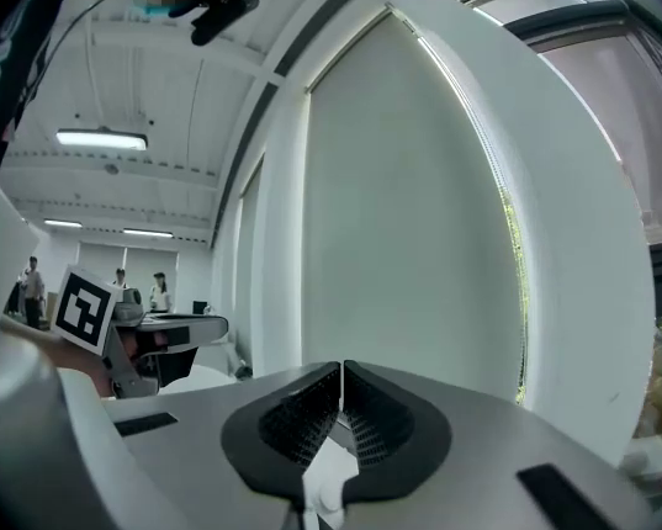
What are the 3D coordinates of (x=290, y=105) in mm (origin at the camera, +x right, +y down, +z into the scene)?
(-270, -1033, 982)

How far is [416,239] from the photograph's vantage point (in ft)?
1.399

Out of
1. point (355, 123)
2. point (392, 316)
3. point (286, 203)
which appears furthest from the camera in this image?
point (286, 203)

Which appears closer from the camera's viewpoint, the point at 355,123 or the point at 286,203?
the point at 355,123

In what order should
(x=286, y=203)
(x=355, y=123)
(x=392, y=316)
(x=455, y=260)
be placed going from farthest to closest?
(x=286, y=203) > (x=355, y=123) > (x=392, y=316) > (x=455, y=260)

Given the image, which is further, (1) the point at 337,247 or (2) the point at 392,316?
(1) the point at 337,247

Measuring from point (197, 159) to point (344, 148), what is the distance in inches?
104.33

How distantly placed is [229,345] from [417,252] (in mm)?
1940

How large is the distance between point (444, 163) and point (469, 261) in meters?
0.243

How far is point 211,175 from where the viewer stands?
2.560m

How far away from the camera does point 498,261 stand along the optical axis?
0.277 metres

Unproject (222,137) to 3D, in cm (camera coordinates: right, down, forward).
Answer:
(-133.2, -155.9, 184.9)

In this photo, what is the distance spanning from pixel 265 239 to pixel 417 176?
0.651 meters

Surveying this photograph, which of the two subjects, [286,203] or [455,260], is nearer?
[455,260]

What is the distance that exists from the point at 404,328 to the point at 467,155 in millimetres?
436

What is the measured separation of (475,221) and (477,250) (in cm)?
6.2

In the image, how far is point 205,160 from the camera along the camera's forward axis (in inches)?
86.80

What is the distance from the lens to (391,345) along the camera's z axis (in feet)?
1.496

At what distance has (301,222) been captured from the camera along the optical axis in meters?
0.907

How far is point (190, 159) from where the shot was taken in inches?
83.66

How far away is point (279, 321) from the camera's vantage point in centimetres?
79.4

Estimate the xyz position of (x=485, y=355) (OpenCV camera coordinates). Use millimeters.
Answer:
(298, 176, 275)

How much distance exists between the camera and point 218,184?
99.12 inches
